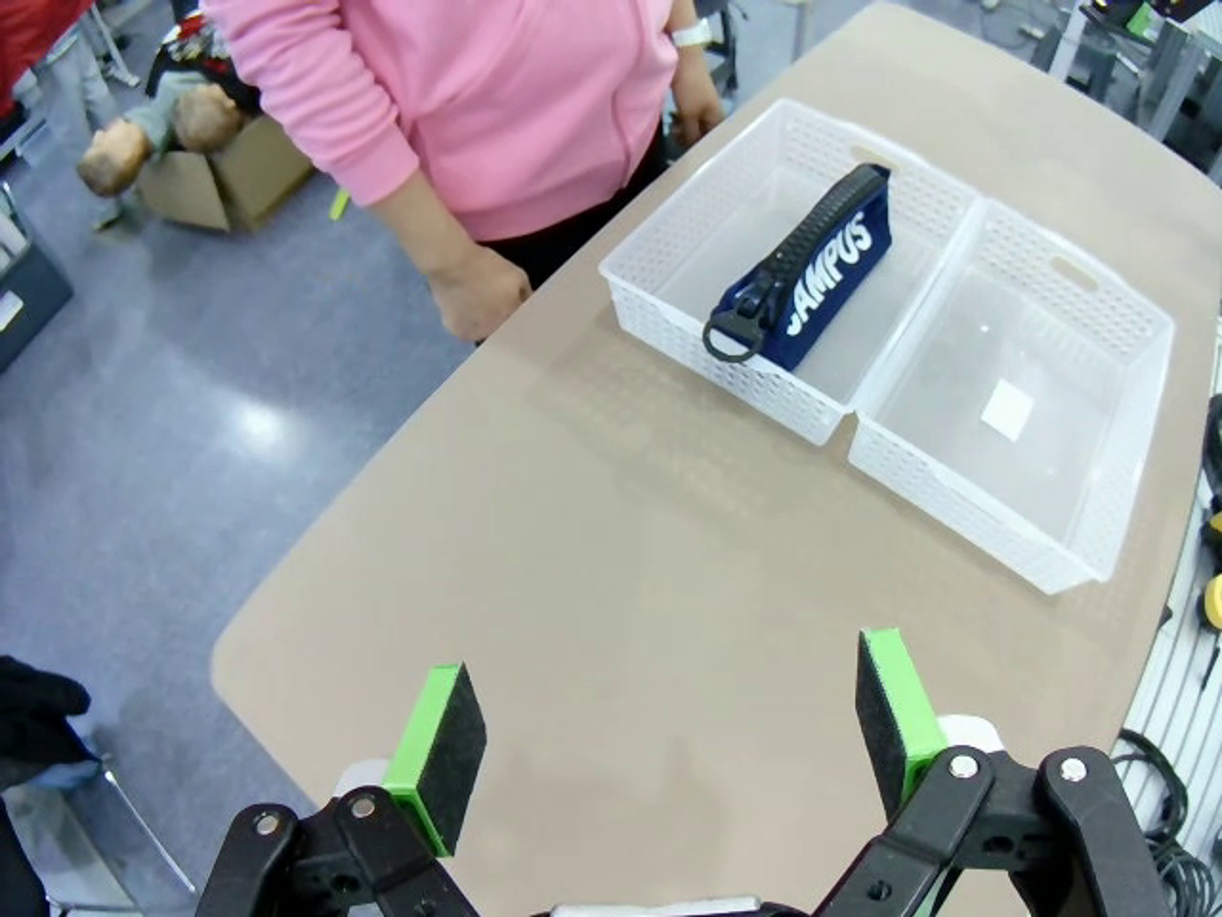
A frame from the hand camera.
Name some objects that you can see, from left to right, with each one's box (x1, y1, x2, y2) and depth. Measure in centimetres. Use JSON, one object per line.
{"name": "brown cardboard box", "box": [137, 117, 313, 231], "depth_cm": 179.7}
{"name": "white plastic basket", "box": [600, 99, 978, 445], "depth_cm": 57.8}
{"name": "navy blue pencil case", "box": [703, 164, 892, 371], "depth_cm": 48.3}
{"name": "white plastic basket", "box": [850, 201, 1174, 594], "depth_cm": 51.5}

